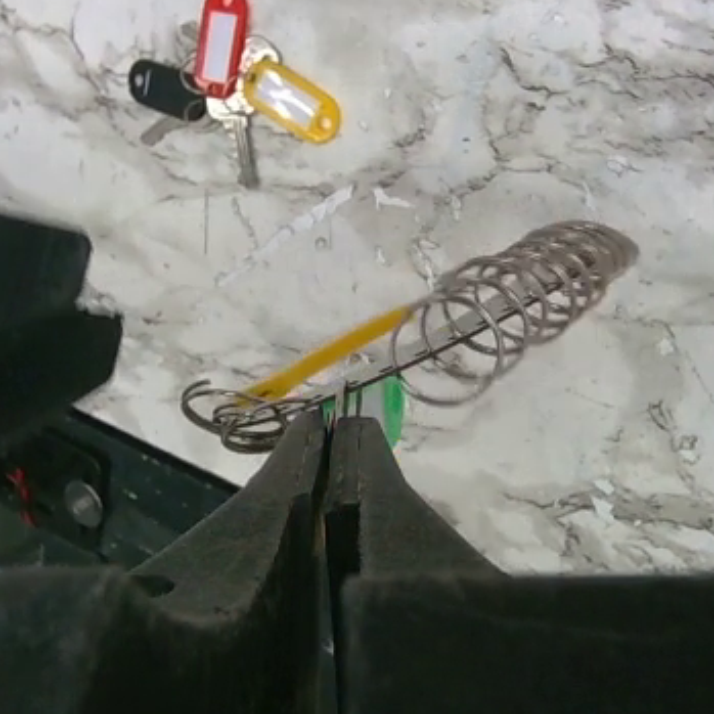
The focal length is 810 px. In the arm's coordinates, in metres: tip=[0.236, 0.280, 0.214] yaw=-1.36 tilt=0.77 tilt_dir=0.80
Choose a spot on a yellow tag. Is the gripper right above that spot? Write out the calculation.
Yellow tag: at (279, 93)
Spot straight below the gripper: (582, 261)
Gap right in the picture ≈ -0.134 m
Gap up in the picture ≈ 0.066 m
Picture right, in the arm's axes = (cos(yaw), sin(yaw)) = (cos(-1.36), sin(-1.36)) = (0.209, -0.978)
Picture up, in the arm's axes = (-sin(yaw), cos(yaw)) = (0.978, 0.209)
Move = gap right * picture right + gap up * picture up = -0.134 * (0.209, -0.978) + 0.066 * (0.978, 0.209) = (0.037, 0.145) m
Goal = tip + move = (0.236, 0.280) + (0.037, 0.145) = (0.273, 0.425) m
Distance to move = sqrt(0.037^2 + 0.145^2) = 0.150 m
Lined up (within 0.02 m)? 0.150 >= 0.02, so no
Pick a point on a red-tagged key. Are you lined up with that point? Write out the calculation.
Red-tagged key: at (226, 19)
Spot straight below the gripper: (582, 261)
Gap right in the picture ≈ -0.161 m
Gap up in the picture ≈ 0.097 m
Picture right, in the arm's axes = (cos(yaw), sin(yaw)) = (cos(-1.36), sin(-1.36)) = (0.209, -0.978)
Picture up, in the arm's axes = (-sin(yaw), cos(yaw)) = (0.978, 0.209)
Move = gap right * picture right + gap up * picture up = -0.161 * (0.209, -0.978) + 0.097 * (0.978, 0.209) = (0.061, 0.178) m
Goal = tip + move = (0.236, 0.280) + (0.061, 0.178) = (0.297, 0.458) m
Distance to move = sqrt(0.061^2 + 0.178^2) = 0.188 m
Lined up (within 0.02 m)? 0.188 >= 0.02, so no
